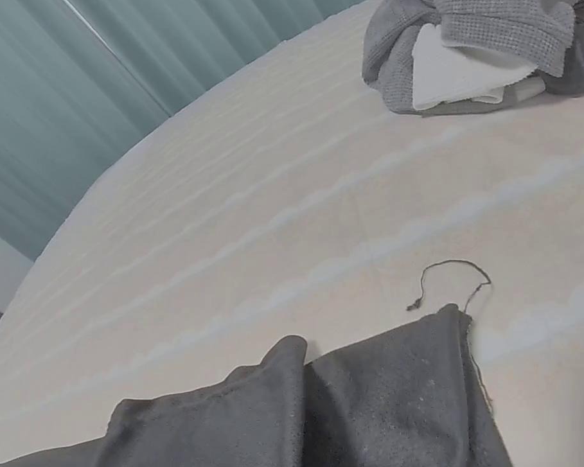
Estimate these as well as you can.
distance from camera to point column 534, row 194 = 15 centimeters
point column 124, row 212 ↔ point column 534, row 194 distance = 61 centimeters
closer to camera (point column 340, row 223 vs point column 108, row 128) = point column 340, row 223
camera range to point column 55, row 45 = 136 centimeters
